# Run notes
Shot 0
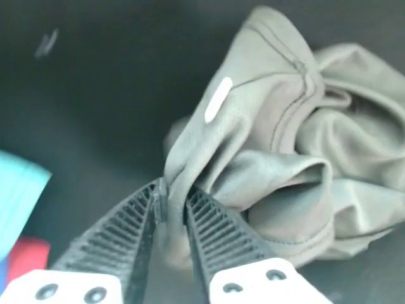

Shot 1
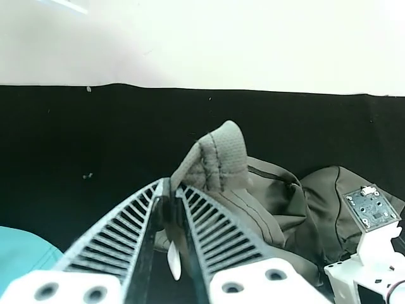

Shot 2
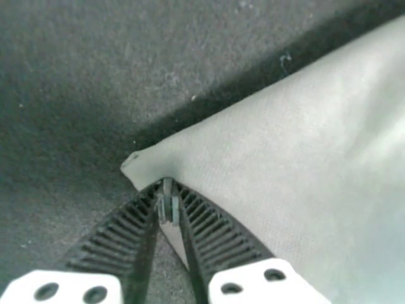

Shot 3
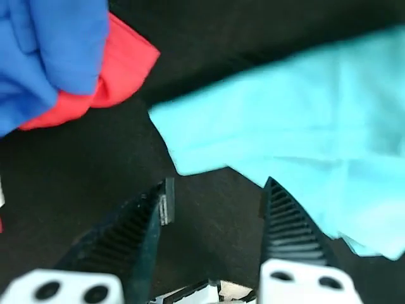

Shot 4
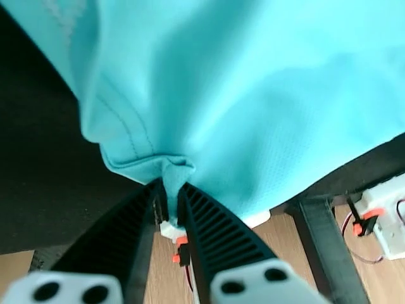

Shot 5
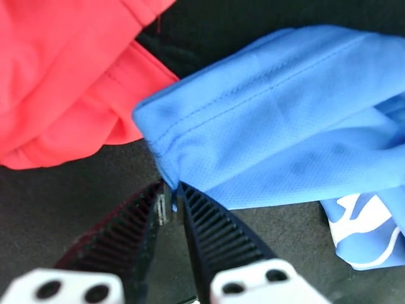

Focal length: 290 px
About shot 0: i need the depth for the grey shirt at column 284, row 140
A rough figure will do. The camera is 18 cm from the grey shirt at column 284, row 140.
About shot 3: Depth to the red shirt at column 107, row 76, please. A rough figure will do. About 17 cm from the camera.
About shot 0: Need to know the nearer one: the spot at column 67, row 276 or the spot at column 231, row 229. The spot at column 67, row 276 is closest.
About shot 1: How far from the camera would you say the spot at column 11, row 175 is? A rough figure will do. About 36 cm.
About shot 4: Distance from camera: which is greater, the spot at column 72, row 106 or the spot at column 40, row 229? The farther one is the spot at column 40, row 229.
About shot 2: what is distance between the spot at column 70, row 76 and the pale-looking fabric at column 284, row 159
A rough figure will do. That's roughly 11 cm.
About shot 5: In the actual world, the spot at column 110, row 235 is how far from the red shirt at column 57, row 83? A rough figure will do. Just about 8 cm.
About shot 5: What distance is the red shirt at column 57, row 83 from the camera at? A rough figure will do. The depth is 13 cm.
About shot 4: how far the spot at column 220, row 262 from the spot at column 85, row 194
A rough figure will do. I get 12 cm.
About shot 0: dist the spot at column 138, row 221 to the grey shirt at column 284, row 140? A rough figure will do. ~12 cm
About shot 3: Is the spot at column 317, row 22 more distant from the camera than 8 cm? yes
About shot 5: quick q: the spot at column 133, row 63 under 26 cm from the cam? yes
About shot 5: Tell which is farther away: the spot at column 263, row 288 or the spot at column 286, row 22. The more distant is the spot at column 286, row 22.
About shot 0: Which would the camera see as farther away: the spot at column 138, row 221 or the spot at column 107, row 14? The spot at column 107, row 14 sits farther back.
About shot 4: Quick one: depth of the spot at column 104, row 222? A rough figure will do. Looks like 10 cm.
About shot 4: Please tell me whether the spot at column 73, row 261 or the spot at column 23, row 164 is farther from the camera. The spot at column 23, row 164 is deeper.
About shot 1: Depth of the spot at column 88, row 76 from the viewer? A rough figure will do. The spot at column 88, row 76 sits about 40 cm away.
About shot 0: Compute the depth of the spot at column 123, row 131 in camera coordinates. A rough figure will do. Roughly 24 cm from the viewpoint.
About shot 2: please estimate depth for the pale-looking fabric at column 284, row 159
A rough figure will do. Close to 14 cm.
